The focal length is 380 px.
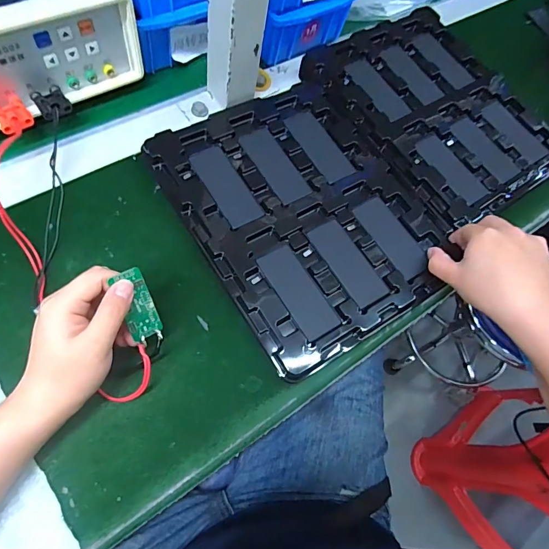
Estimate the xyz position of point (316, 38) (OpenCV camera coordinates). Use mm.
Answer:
(52, -298, 504)

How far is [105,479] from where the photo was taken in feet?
0.926

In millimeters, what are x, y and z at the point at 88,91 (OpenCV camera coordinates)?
(-195, -190, 406)

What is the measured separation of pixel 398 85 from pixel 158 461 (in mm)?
480

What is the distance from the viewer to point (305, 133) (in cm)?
43.2

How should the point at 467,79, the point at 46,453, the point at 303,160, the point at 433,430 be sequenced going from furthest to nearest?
the point at 433,430 → the point at 467,79 → the point at 303,160 → the point at 46,453

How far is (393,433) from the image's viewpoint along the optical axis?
45.55 inches

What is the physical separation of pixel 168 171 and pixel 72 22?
0.147m

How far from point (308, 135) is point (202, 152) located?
0.392 feet

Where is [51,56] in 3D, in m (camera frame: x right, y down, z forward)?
(-0.207, -0.200, 0.359)

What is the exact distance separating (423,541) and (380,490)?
704mm

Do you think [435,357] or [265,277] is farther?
[435,357]

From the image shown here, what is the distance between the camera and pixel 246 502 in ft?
1.538

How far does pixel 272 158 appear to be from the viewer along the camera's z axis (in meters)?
0.411

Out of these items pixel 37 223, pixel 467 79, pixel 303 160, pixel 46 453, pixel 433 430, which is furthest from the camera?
pixel 433 430

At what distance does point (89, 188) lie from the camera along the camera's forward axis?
0.378m

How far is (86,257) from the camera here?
0.353 metres

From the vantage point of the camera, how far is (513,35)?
590mm

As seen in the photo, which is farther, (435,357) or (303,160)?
(435,357)

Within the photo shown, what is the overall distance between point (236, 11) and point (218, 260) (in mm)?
214

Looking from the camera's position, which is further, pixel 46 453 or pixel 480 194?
pixel 480 194

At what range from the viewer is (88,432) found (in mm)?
294

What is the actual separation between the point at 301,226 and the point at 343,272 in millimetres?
61
